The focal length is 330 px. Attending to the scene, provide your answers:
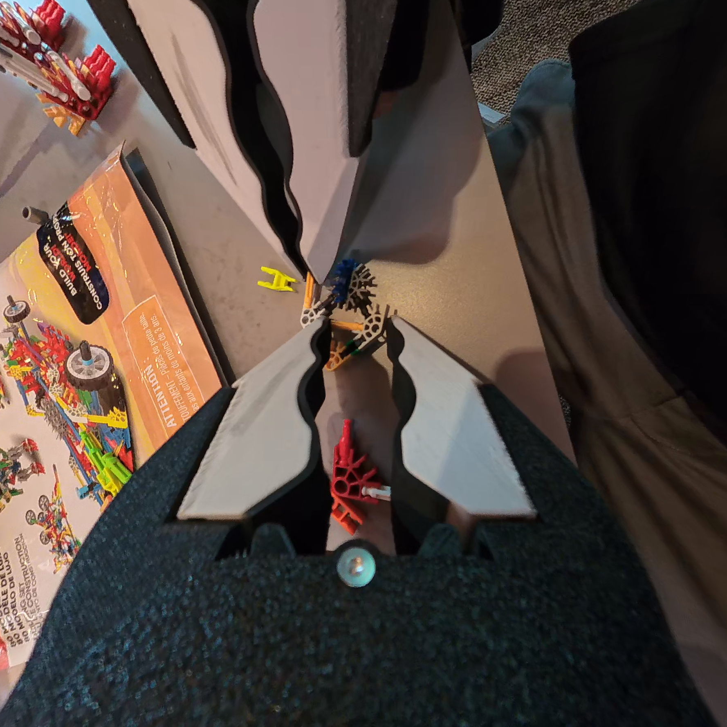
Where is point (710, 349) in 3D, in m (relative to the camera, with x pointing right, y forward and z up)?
(0.163, 0.155, 0.007)

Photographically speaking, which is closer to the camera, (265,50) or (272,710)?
(272,710)

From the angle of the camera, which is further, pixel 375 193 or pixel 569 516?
pixel 375 193

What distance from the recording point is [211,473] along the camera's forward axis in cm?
7.1

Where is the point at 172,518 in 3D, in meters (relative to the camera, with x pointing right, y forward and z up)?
(-0.036, 0.063, -0.029)

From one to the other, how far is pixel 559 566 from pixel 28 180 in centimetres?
33.5

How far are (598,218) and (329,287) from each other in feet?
0.59

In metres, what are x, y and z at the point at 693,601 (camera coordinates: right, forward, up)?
(0.210, 0.214, -0.151)

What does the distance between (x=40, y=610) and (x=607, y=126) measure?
1.514 feet

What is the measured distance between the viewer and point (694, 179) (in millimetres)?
131

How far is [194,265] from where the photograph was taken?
0.595 feet

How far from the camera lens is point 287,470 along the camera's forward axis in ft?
0.23

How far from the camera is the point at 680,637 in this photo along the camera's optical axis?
21.9 centimetres

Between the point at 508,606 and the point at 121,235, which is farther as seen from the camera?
the point at 121,235

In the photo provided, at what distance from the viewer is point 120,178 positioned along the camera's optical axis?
0.17 meters

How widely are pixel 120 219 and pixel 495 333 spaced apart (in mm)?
199

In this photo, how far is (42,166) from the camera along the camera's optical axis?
0.685 feet

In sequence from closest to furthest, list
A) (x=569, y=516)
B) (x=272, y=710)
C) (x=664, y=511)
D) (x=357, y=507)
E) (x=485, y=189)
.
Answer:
(x=272, y=710)
(x=569, y=516)
(x=485, y=189)
(x=357, y=507)
(x=664, y=511)

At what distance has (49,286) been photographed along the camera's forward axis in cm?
19.7

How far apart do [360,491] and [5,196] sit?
303mm

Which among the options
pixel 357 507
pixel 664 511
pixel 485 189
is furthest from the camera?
pixel 664 511

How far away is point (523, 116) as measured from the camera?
0.24 metres

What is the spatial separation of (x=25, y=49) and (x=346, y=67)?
0.25m
